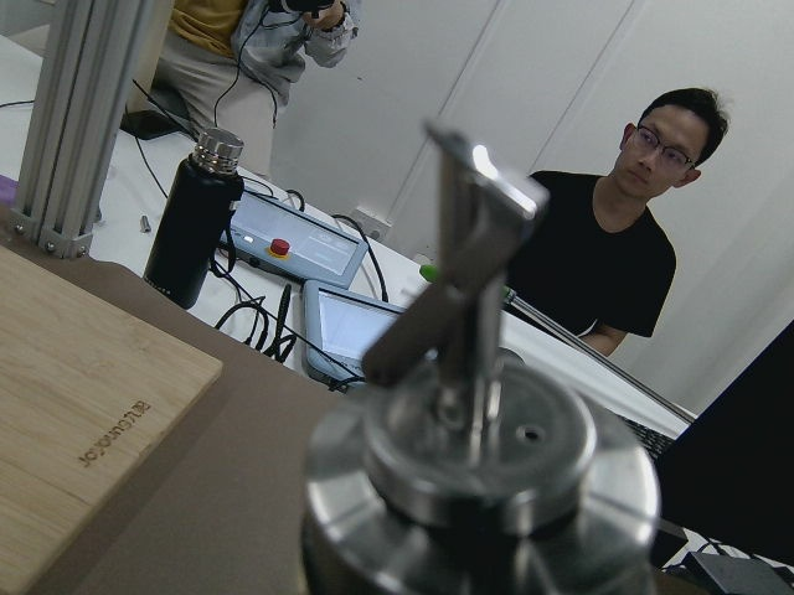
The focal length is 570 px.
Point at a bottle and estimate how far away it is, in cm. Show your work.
Position in the image: (207, 185)
Edges: (167, 203), (225, 227)
Apparent size = sqrt((225 - 167)^2 + (227 - 203)^2) = 63 px
Physical size ≈ 6.9 cm
Distance = focal length * physical size / apparent size = 570 * 6.9 / 63 = 62.4 cm
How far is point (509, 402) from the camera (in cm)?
17.3
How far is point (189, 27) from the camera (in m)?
1.396
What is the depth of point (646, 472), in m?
0.164
